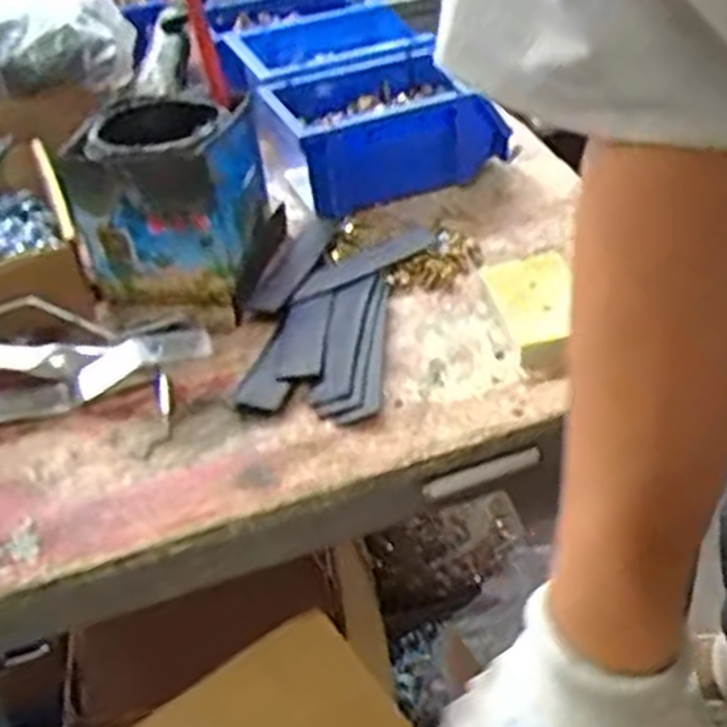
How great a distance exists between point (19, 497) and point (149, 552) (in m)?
0.082

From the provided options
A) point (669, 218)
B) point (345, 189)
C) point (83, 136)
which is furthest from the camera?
point (345, 189)

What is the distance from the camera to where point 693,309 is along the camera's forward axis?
0.354 meters

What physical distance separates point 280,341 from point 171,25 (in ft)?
1.446

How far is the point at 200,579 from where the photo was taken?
0.470 metres

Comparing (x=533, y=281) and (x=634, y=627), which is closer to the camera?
(x=634, y=627)

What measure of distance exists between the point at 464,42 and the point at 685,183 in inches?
3.86

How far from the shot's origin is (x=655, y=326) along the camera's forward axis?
0.354 meters

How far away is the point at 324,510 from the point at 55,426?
161 mm

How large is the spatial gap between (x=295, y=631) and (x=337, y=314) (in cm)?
20.7

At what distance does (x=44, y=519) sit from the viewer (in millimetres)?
461

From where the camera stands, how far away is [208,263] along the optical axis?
573 mm

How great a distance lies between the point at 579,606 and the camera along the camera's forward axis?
0.364 m

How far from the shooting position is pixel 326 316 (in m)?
0.547

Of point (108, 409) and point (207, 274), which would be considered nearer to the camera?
point (108, 409)

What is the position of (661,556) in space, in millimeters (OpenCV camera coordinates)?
(116, 75, 358)

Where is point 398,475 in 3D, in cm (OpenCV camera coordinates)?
(1.8, 5.5, 46.4)

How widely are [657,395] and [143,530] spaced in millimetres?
246

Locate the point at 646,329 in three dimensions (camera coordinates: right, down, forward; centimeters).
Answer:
(10.8, -1.3, 35.4)

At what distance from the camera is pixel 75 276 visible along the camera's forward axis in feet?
1.941

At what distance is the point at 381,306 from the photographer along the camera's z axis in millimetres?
560

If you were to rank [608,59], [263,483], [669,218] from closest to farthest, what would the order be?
[608,59], [669,218], [263,483]

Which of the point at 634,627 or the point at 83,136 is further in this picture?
the point at 83,136
